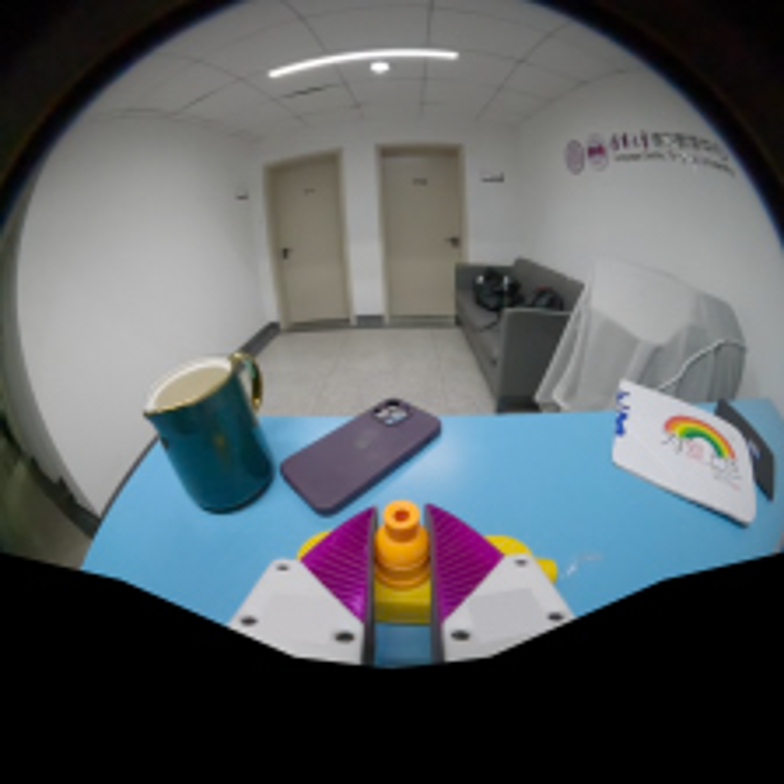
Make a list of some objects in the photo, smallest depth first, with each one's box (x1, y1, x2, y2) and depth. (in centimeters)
1. yellow plastic base: [298, 532, 556, 626]; 14.1 cm
2. dark green mug: [144, 354, 273, 511]; 19.5 cm
3. purple smartphone: [280, 399, 441, 514]; 26.9 cm
4. gray sofa: [455, 259, 584, 413]; 153.8 cm
5. black bag: [525, 287, 564, 312]; 184.9 cm
6. black bag: [472, 270, 525, 315]; 234.7 cm
7. beige door: [382, 147, 466, 318]; 276.0 cm
8. beige door: [270, 154, 350, 326]; 279.8 cm

